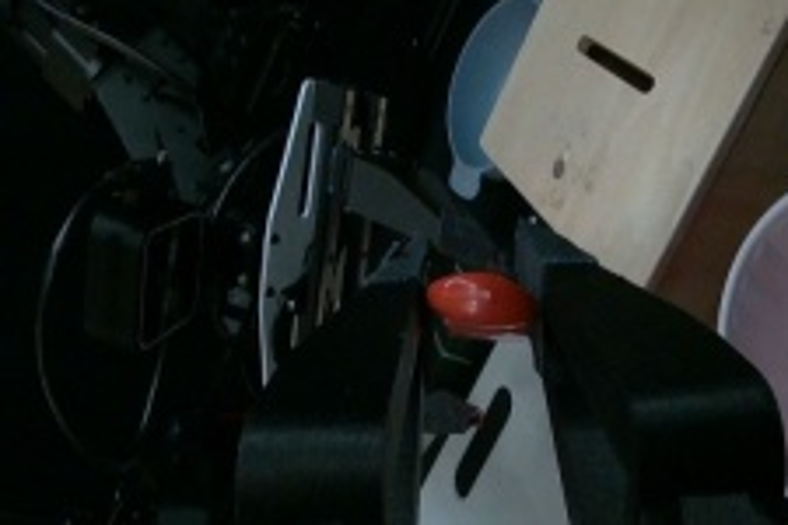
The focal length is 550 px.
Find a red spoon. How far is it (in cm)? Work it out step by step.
Location: (481, 306)
Edge pixels: (429, 304), (534, 304)
Span in pixels = 534 − 429 = 105 px
Physical span ≈ 2.1 cm
Depth = focal length × physical span / span in pixels = 550 × 2.1 / 105 = 11.0 cm
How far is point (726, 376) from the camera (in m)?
0.08
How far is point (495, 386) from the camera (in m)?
0.46
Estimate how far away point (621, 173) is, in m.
0.30
